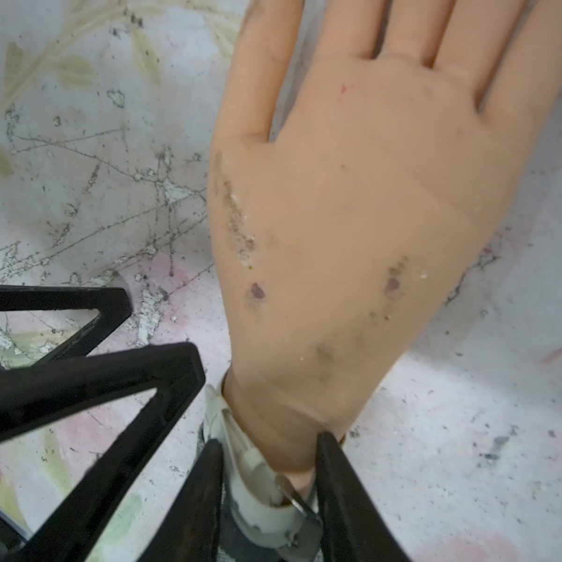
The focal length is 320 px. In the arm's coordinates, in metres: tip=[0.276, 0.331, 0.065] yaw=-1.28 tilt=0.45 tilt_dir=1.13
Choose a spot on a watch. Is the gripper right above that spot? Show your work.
Watch: pixel (258, 506)
Where the gripper would land: (267, 454)
Gap right in the image ≈ 0.001 m
Gap up in the image ≈ -0.009 m
Image right, in the arm's axes = (cos(yaw), sin(yaw)) = (cos(-1.28), sin(-1.28)) = (0.287, -0.958)
Image up, in the arm's axes = (-sin(yaw), cos(yaw)) = (0.958, 0.287)
Move = gap right · image right + gap up · image up = 0.001 · (0.287, -0.958) + (-0.009) · (0.958, 0.287) = (-0.008, -0.004) m
Target = tip + move = (0.276, 0.331) + (-0.008, -0.004) = (0.268, 0.327) m
Length of the move = √((-0.008)² + (-0.004)²) = 0.009 m
Lined up (within 0.02 m)? 0.009 < 0.02, so yes
